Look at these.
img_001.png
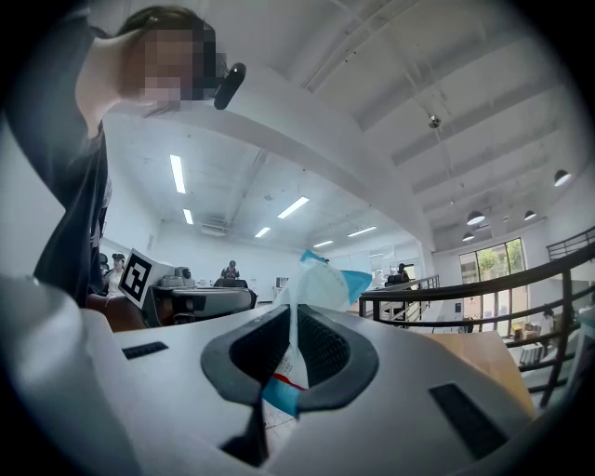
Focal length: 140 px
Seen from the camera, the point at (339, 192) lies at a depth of four hundred one centimetres.
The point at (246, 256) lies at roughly six hundred fifteen centimetres from the camera.
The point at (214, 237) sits five hundred sixty centimetres from the camera.
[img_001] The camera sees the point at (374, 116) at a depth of one hundred seventy-seven centimetres.
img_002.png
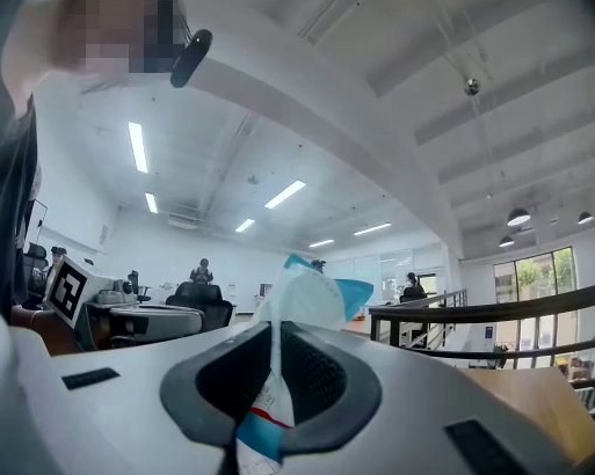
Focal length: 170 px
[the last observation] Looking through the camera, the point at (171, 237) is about four hundred ninety-nine centimetres away.
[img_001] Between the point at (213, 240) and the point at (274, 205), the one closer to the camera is the point at (274, 205).
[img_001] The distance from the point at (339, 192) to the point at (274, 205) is two hundred fourteen centimetres.
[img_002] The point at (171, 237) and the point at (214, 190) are two hundred fifty-six centimetres apart.
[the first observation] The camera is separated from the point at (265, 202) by four hundred thirty-eight centimetres.
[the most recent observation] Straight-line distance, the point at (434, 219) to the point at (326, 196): two hundred seventy-eight centimetres.
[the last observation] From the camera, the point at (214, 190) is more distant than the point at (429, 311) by three hundred thirty-six centimetres.
